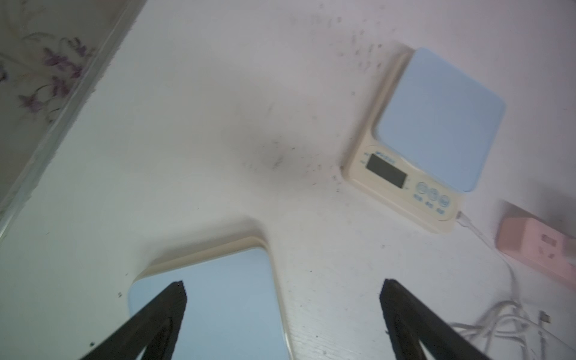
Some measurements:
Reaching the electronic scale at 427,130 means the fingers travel 16.0 cm right, 3.0 cm up and 16.2 cm forward.
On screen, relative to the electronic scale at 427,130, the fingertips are lower.
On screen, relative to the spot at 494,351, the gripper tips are higher.
